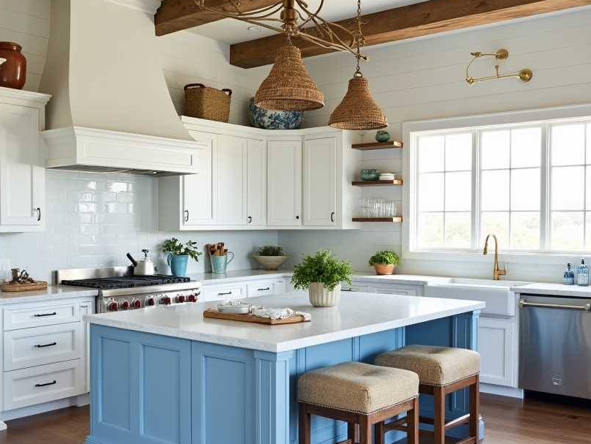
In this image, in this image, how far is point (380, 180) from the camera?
21.2 ft

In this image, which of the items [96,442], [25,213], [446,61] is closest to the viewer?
[96,442]

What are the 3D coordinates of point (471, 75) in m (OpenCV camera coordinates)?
(1.60, -1.33, 6.08)

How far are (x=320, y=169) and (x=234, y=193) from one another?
90cm

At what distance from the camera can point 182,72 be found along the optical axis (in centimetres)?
633

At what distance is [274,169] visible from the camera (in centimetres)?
680

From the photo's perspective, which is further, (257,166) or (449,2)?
(257,166)

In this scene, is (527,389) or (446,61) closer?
(527,389)

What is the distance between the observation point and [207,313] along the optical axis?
11.7ft

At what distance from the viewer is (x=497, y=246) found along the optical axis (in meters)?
5.94

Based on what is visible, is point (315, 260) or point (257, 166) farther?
point (257, 166)

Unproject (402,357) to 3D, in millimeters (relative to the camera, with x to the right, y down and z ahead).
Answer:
(608, 765, 3732)

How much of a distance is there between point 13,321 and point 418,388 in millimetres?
2747

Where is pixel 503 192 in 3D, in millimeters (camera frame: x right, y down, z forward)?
(1874, -268, 5999)

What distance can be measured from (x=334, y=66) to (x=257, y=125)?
1.03m

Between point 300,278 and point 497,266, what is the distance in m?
2.57

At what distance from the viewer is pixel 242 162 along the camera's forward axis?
21.5ft

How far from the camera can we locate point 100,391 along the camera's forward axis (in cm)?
367

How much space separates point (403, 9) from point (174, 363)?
3.70 metres

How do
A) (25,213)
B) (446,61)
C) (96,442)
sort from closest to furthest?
(96,442)
(25,213)
(446,61)

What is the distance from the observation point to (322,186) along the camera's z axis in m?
6.63

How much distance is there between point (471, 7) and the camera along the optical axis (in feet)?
17.0

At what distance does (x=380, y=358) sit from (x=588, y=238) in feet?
8.79
